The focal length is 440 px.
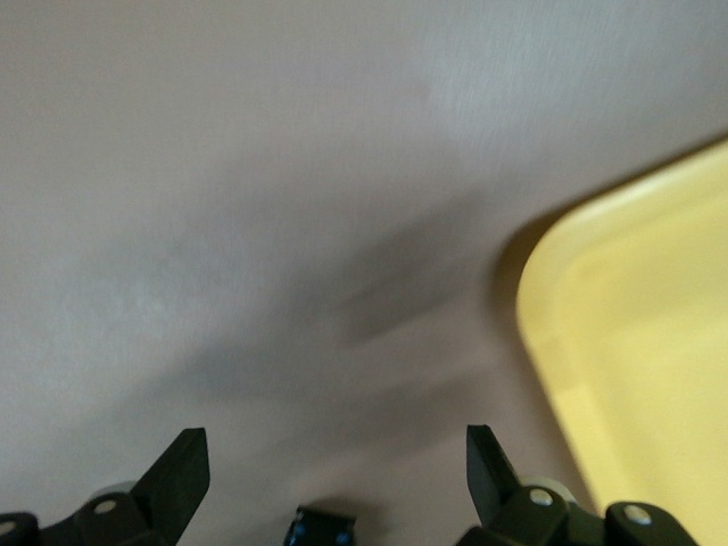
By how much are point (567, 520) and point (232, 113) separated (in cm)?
18.0

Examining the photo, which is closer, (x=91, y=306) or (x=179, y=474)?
(x=179, y=474)

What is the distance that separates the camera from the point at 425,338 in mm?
200

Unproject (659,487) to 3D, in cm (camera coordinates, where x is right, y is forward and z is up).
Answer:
(13.9, 20.8, -10.1)

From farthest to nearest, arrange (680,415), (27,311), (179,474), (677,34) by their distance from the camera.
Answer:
1. (27,311)
2. (680,415)
3. (677,34)
4. (179,474)

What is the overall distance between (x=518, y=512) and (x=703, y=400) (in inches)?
5.93

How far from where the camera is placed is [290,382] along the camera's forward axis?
0.702ft

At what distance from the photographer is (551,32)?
162 mm

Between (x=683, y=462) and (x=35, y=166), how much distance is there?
12.90 inches

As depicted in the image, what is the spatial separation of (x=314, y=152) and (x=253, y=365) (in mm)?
105

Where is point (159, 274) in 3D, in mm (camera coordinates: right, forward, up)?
(-97, 206, 0)

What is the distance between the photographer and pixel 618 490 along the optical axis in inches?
7.07

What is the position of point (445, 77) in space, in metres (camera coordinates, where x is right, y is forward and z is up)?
(0.030, 0.170, 0.076)

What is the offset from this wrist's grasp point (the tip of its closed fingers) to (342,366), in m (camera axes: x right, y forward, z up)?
(0.000, 0.045, 0.016)

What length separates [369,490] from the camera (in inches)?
8.93

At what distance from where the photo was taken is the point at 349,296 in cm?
19.9

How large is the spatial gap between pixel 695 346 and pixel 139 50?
0.266 meters

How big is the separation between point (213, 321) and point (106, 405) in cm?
8.1

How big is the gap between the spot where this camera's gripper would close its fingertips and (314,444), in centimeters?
6.6

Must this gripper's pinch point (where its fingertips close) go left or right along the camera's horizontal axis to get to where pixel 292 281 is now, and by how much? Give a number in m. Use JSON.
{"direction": "left", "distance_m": 0.023}

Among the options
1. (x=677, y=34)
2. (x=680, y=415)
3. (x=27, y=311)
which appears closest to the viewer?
(x=677, y=34)

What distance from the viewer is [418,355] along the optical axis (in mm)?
202

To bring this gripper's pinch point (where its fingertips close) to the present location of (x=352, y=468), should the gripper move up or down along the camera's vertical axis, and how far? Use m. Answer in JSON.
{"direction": "down", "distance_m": 0.039}

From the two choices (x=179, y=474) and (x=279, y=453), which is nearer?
(x=179, y=474)

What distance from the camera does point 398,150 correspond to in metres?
0.179

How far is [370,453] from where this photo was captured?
8.67 inches
